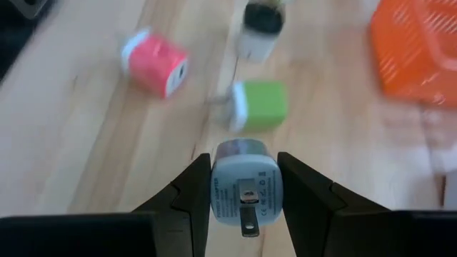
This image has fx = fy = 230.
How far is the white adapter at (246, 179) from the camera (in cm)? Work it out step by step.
Actual size ~ 4.2 cm
Edge pixels: (246, 138), (246, 236)
Size in the image = 236 - 138 = 98 px
Depth = focal length * actual size / size in the image = 230 * 4.2 / 98 = 9.9 cm
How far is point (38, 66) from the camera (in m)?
0.165
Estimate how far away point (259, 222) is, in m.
0.098
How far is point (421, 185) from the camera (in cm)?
18.3
